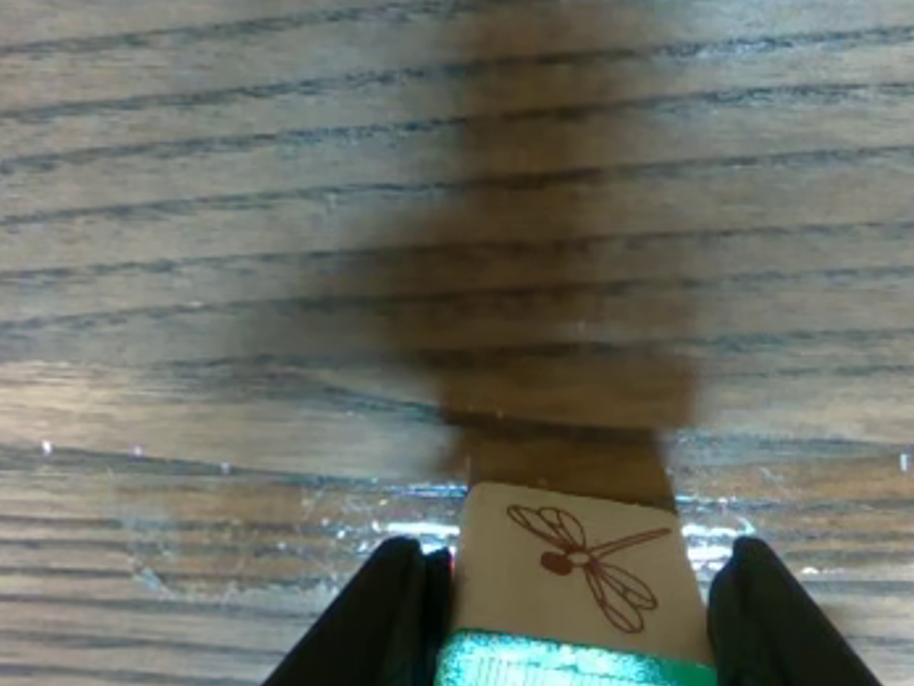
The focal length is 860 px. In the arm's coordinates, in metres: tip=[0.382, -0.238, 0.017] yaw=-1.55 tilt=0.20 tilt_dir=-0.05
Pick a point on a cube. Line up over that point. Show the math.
Cube: pixel (565, 550)
Where the gripper would land: (544, 585)
Gap right in the image ≈ 0.003 m
Gap up in the image ≈ -0.002 m
Image right, in the arm's axes = (cos(yaw), sin(yaw)) = (cos(-1.55), sin(-1.55)) = (0.021, -1.000)
Image up, in the arm's axes = (-sin(yaw), cos(yaw)) = (1.000, 0.021)
Move = gap right · image right + gap up · image up = 0.003 · (0.021, -1.000) + (-0.002) · (1.000, 0.021) = (-0.002, -0.003) m
Goal = tip + move = (0.382, -0.238) + (-0.002, -0.003) = (0.380, -0.241) m
Length of the move = √((-0.002)² + (-0.003)²) = 0.004 m
Lined up already (within 0.02 m)? 0.004 < 0.02, so yes
